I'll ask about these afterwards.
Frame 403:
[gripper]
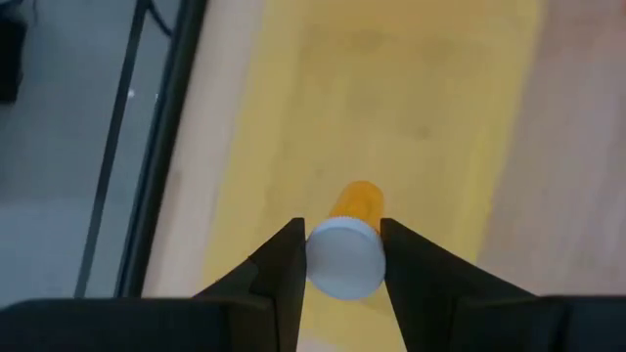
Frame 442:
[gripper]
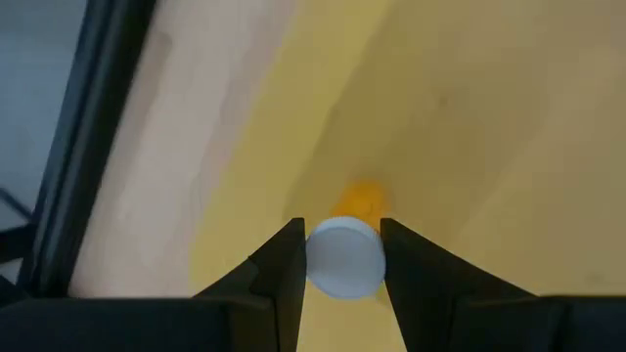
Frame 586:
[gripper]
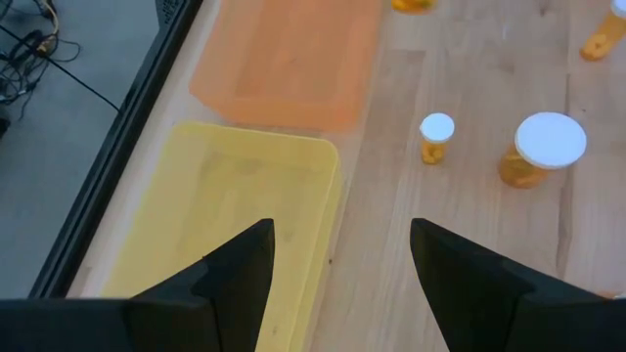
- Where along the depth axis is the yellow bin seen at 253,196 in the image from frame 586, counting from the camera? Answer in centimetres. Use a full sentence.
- The yellow bin seen at 253,196 in the image from frame 586 sits 35.4 cm from the camera.
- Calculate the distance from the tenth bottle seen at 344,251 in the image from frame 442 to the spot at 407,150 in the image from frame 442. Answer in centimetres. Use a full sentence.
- The distance from the tenth bottle seen at 344,251 in the image from frame 442 to the spot at 407,150 in the image from frame 442 is 7.3 cm.
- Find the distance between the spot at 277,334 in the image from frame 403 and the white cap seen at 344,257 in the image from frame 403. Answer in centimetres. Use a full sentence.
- Taking depth into account, the spot at 277,334 in the image from frame 403 and the white cap seen at 344,257 in the image from frame 403 are 3.7 cm apart.
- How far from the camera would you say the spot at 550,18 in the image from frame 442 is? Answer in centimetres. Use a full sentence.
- The estimated depth of the spot at 550,18 in the image from frame 442 from the camera is 12.5 cm.
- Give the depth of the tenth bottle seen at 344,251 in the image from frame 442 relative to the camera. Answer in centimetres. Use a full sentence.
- The estimated depth of the tenth bottle seen at 344,251 in the image from frame 442 from the camera is 9.7 cm.
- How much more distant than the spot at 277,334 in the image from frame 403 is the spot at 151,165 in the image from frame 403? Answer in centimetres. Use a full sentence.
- The difference in camera distance, the spot at 151,165 in the image from frame 403 minus the spot at 277,334 in the image from frame 403, is 26.5 cm.
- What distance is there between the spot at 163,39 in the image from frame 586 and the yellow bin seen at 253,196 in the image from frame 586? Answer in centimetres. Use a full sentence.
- The straight-line distance between the spot at 163,39 in the image from frame 586 and the yellow bin seen at 253,196 in the image from frame 586 is 28.4 cm.
